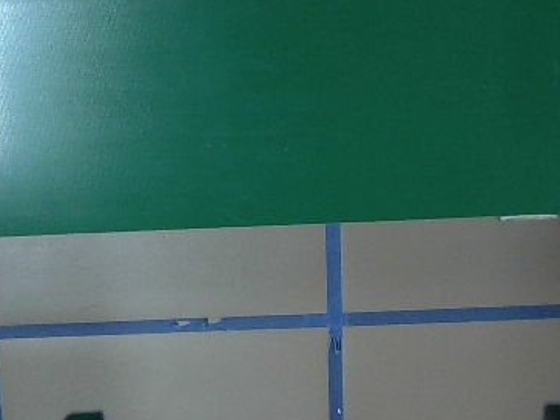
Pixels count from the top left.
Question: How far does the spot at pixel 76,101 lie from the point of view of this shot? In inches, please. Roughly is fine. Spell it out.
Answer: sixteen inches

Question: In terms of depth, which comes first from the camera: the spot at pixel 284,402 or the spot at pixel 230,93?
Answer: the spot at pixel 230,93

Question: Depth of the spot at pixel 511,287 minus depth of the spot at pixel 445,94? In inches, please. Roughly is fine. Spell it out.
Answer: four inches

